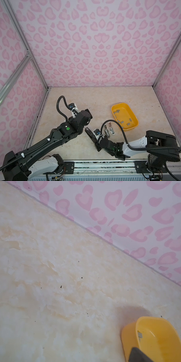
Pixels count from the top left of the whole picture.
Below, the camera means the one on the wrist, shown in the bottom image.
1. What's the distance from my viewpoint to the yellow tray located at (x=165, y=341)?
It's about 44.3 centimeters away.
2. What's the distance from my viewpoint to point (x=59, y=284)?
It's about 36.4 centimeters away.
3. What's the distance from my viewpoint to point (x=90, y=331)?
It's about 35.1 centimeters away.
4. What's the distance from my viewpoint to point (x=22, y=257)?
It's about 33.6 centimeters away.
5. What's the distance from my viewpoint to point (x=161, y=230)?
It's about 58.3 centimeters away.
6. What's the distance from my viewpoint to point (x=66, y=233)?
It's about 48.2 centimeters away.
